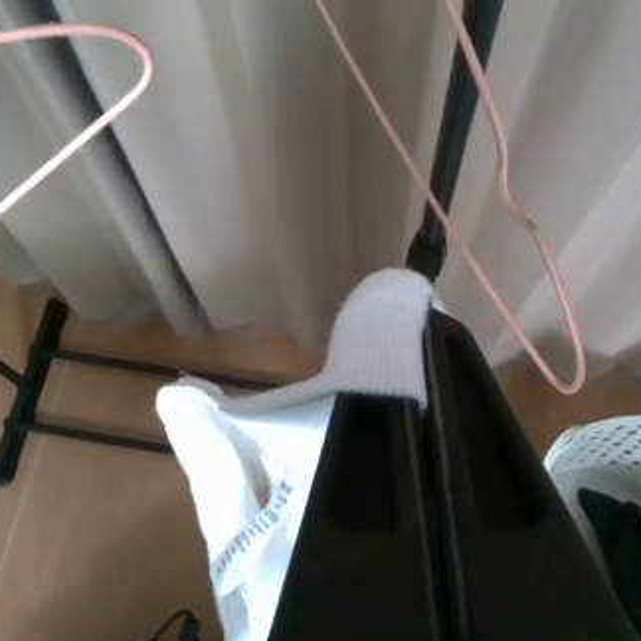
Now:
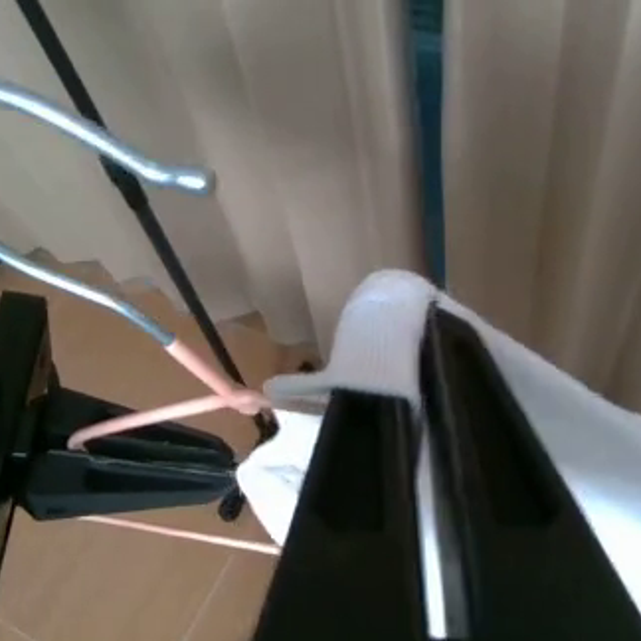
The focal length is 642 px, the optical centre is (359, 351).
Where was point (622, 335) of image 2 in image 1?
[346, 218]
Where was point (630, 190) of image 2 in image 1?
[295, 76]
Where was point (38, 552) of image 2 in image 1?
out of view
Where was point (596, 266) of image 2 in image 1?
[292, 157]
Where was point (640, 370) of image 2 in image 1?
[372, 249]
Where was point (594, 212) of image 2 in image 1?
[266, 104]
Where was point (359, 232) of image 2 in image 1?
[38, 154]
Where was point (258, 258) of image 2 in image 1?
out of view
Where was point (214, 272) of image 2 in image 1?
out of view
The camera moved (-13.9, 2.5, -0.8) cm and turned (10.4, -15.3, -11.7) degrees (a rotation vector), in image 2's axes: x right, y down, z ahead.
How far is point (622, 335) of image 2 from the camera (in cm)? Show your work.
In image 1: (346, 218)
Lens distortion: small
With the camera's turn undone = (346, 218) rotated by (-10.4, 15.3, 11.7) degrees = (535, 352)
Parallax in x = 535 - 622 = -87 px
Pixels from centre = 535 - 359 = 176 px
Depth = (focal length · move right - pixels from centre · move ahead) / parallax = (642 · (-13.9) - 176 · (-0.8)) / (-87) = (-8923.8 - (-140.8)) / (-87) = -8783 / (-87) = 101.0 cm
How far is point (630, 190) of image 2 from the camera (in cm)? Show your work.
In image 1: (295, 76)
Lens distortion: small
With the camera's turn undone = (295, 76) rotated by (-10.4, 15.3, 11.7) degrees = (509, 212)
Parallax in x = 509 - 630 = -121 px
Pixels from centre = 509 - 359 = 150 px
Depth = (focal length · move right - pixels from centre · move ahead) / parallax = (642 · (-13.9) - 150 · (-0.8)) / (-121) = (-8923.8 - (-120)) / (-121) = -8803.8 / (-121) = 72.8 cm
